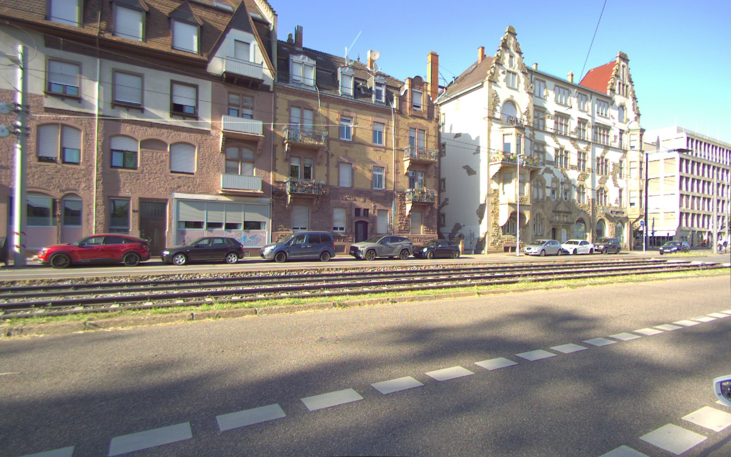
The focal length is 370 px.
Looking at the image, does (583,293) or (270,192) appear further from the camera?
(270,192)

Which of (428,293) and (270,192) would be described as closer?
(428,293)

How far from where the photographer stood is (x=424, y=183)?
32431 mm

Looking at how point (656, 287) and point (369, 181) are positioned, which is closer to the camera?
point (656, 287)

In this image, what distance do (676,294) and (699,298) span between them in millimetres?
538

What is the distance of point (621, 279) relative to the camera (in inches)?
475

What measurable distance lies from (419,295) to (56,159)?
2220 centimetres

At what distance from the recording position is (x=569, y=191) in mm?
43168

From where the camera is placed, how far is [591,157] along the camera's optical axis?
4537 centimetres

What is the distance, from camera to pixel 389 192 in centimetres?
3079

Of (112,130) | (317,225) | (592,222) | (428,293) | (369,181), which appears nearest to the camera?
(428,293)

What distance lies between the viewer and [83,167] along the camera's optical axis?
68.1ft

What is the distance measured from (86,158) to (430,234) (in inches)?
961

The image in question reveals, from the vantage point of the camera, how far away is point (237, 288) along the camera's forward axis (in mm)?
9882

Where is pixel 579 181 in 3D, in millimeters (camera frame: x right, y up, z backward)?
(24822, 5598, -44142)

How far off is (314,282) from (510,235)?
99.7 feet

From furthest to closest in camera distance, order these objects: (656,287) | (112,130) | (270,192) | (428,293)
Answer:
(270,192) > (112,130) > (656,287) > (428,293)

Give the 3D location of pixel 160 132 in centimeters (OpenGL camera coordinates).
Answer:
(-1255, 574, -2265)

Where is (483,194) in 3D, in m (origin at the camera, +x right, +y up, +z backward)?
(11.12, 3.37, -36.07)

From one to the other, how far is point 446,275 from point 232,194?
16.7 meters

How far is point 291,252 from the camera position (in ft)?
71.4

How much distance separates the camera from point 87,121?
20.9 metres

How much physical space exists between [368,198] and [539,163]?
21715mm
